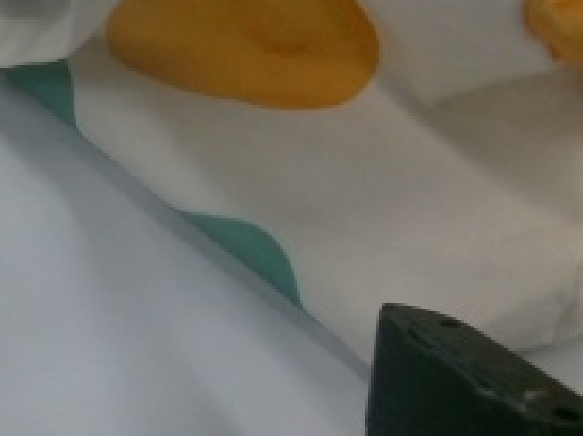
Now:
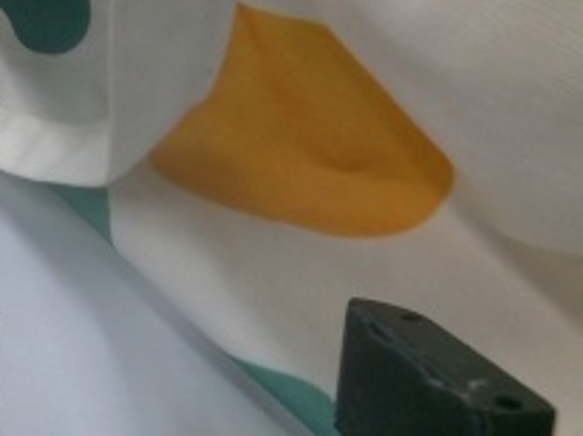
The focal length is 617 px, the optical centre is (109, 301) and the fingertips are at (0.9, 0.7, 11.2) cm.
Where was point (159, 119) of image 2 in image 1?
out of view
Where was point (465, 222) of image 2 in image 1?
[390, 93]
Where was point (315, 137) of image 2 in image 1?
[260, 23]
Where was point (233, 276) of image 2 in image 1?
[187, 147]
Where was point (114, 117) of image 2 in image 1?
[75, 4]
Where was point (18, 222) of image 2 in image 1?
out of view
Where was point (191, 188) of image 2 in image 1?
[147, 72]
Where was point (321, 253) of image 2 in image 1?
[266, 126]
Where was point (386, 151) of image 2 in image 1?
[322, 34]
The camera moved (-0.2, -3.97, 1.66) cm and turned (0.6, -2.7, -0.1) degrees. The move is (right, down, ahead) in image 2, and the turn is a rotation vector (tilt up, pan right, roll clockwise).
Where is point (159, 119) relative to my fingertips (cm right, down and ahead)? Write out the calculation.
Match in image 1: out of view, so can't triangulate
Depth by eye ≈ 15.0 cm
Right of the camera = (x − centre x) × depth ÷ focal length = (159 − 109) × 15.0 ÷ 617 = 1.2 cm
Down from the camera = (y − centre y) × depth ÷ focal length = (119 − 301) × 15.0 ÷ 617 = -4.4 cm
From the fingertips = (right, down, depth) − fingertips = (1.2, -4.4, 15.0) − (0.9, 0.7, 11.2) = (0.3, -5.1, 3.8) cm
Would the fingertips close on that exact spot? no
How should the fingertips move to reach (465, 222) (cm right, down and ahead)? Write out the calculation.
Match in image 1: (390, 93)
Lens distortion: small
Without the rotation = (390, 93) rotated by (-0.6, 2.7, 0.1) degrees = (425, 96)
Disparity in y = 96 − 222 = -126 px
Pixels from centre = 96 − 301 = -205 px
Depth = (focal length × move down − pixels from centre × move ahead) ÷ disparity = (617 × (-3.97) − (-205) × 1.66) ÷ (-126) = (-2449.49 − (-340.3)) ÷ (-126) = -2109.19 ÷ (-126) = 16.7 cm
Right of the camera = (x − centre x) × depth ÷ focal length = (465 − 109) × 16.7 ÷ 617 = 9.6 cm
Down from the camera = (y − centre y) × depth ÷ focal length = (222 − 301) × 16.7 ÷ 617 = -2.1 cm
From the fingertips = (right, down, depth) − fingertips = (9.6, -2.1, 16.7) − (0.9, 0.7, 11.2) = (8.7, -2.8, 5.5) cm
Would the fingertips close on that exact spot? no
